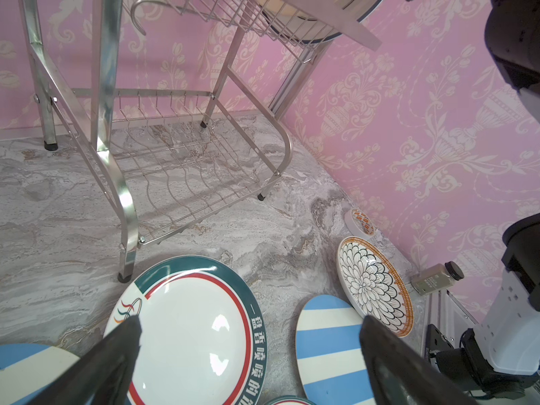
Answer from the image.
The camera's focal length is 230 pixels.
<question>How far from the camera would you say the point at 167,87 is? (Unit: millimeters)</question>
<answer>About 471 millimeters.</answer>
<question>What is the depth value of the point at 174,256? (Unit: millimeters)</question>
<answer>That's 313 millimeters.</answer>
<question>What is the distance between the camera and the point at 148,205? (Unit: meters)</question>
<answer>Roughly 0.360 meters from the viewpoint.</answer>
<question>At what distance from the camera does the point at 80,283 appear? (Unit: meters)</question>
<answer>0.255 meters, roughly.</answer>
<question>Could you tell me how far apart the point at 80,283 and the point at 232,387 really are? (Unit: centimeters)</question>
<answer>The distance is about 22.0 centimeters.</answer>
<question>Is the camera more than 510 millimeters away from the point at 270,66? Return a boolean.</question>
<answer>True</answer>
